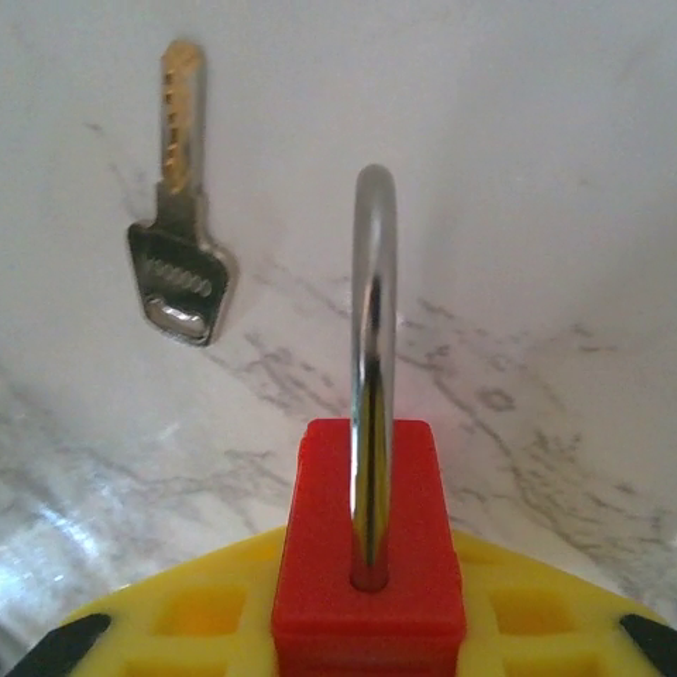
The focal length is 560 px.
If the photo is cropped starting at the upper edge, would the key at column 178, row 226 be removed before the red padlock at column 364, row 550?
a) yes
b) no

a

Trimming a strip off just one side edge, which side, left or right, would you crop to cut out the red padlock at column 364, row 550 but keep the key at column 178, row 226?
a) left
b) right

b

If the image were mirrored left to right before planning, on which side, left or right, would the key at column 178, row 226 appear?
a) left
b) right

b

